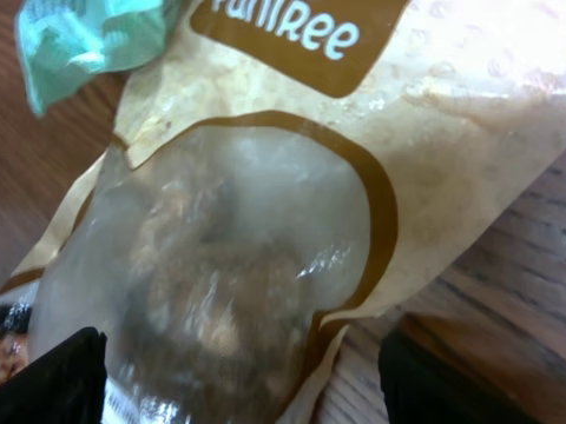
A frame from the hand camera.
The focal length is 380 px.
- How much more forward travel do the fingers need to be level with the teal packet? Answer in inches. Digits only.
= 1.9
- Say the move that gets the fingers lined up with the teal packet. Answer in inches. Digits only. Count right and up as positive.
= [-1.9, 2.8]
